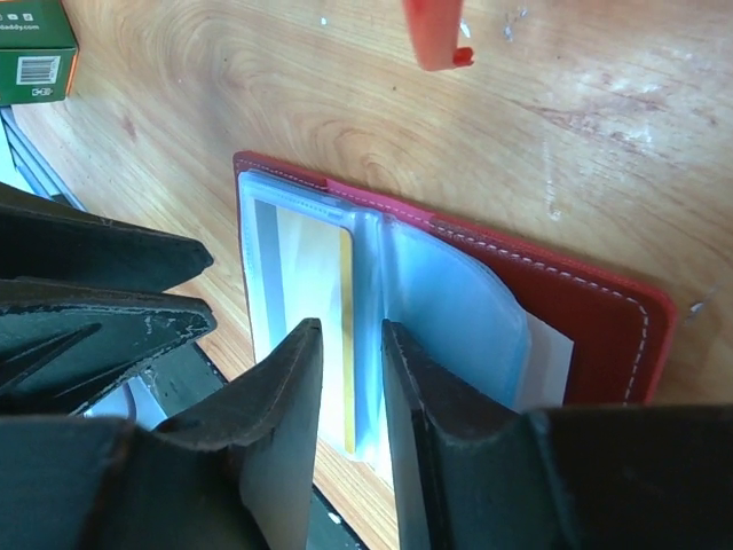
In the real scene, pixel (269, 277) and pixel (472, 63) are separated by four inches, point to point.
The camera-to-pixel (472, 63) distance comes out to four inches.
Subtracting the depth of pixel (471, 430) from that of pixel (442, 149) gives two inches.
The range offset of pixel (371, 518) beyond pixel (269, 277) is one inch.
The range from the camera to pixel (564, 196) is four inches.
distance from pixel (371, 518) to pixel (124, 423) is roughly eight inches
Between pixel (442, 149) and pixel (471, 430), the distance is three inches.
